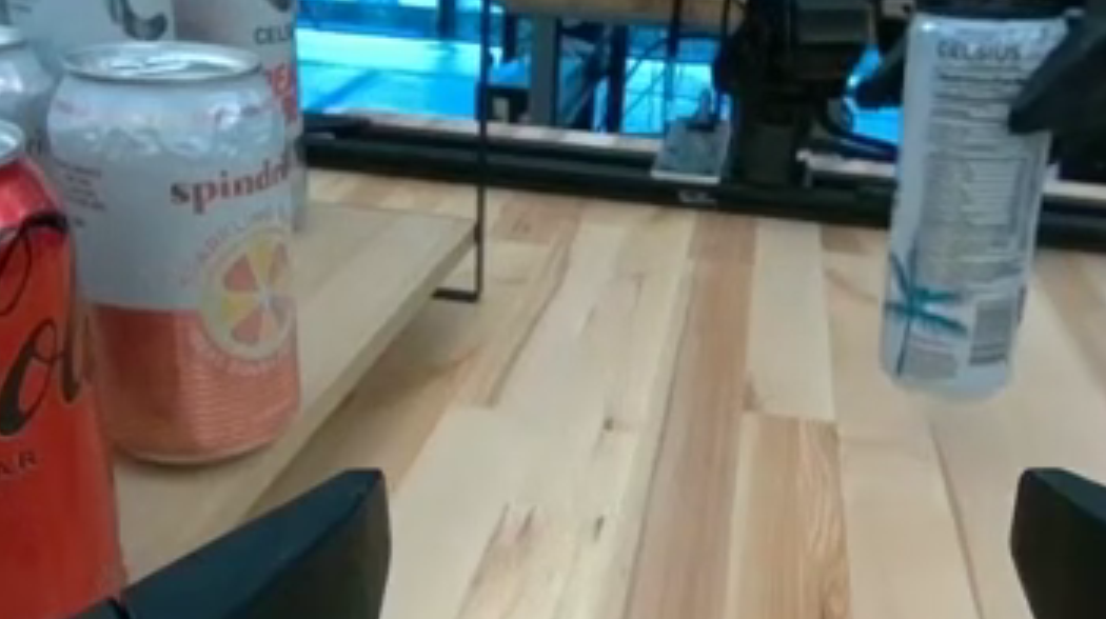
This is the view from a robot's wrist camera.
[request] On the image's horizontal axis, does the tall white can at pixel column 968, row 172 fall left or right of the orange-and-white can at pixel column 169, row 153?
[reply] Right
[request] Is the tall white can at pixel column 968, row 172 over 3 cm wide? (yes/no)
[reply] Yes
